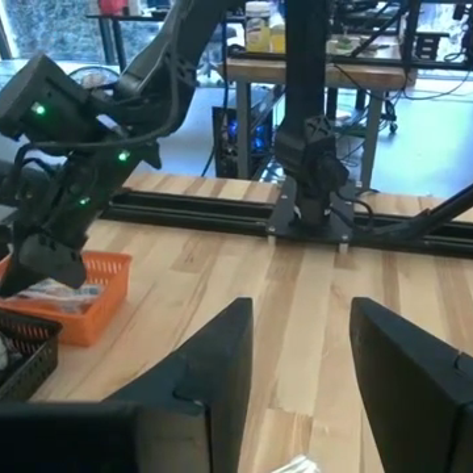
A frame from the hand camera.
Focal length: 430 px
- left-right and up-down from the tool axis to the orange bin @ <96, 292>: left: 210 mm and down: 167 mm
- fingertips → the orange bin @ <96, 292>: 435 mm
